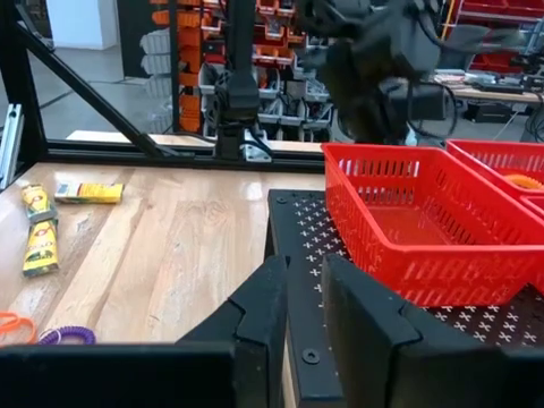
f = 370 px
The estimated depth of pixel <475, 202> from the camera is 27.7 centimeters.
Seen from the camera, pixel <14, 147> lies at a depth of 62.3 centimeters.
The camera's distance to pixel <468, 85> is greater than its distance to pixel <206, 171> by 170.1 centimeters.
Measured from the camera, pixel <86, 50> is 466.4 centimeters away.
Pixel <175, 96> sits 274.1 centimeters from the camera.
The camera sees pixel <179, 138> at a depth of 82.3 centimeters.
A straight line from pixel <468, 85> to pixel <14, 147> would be 257.7 centimeters long.
